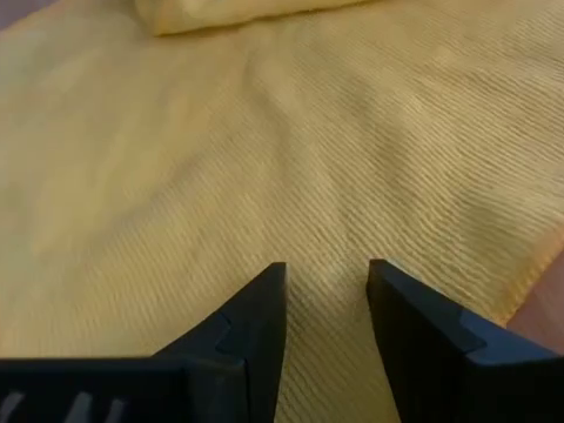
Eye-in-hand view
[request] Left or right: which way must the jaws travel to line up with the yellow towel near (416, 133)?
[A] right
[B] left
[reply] A
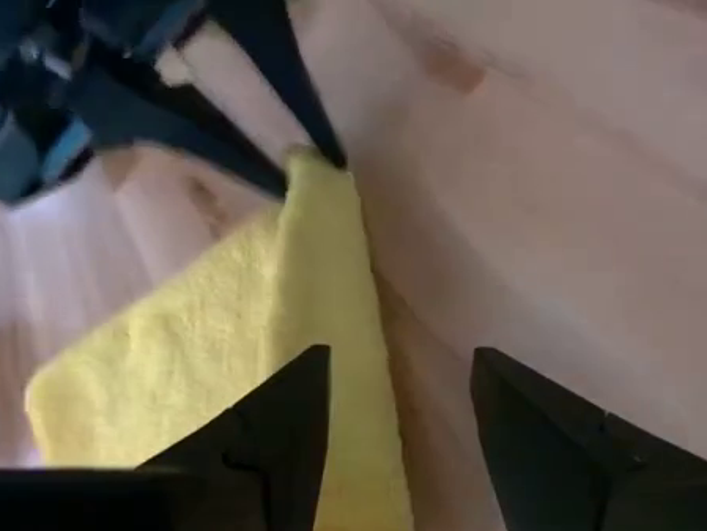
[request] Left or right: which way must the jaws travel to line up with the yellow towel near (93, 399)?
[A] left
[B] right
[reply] A
